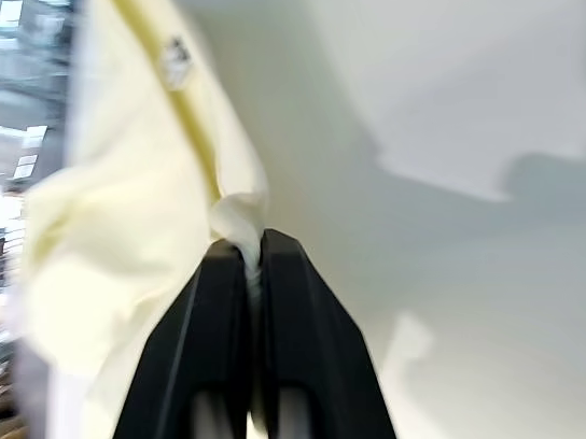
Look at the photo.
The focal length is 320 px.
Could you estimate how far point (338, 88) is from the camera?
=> 12.5cm
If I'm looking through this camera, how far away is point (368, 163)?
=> 11.1cm
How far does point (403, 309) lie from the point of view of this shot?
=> 9.7cm
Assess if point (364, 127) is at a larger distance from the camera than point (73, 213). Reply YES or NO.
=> NO
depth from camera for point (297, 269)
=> 6.9cm
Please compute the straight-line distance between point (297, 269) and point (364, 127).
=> 6.7cm
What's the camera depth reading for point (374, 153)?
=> 11.1cm
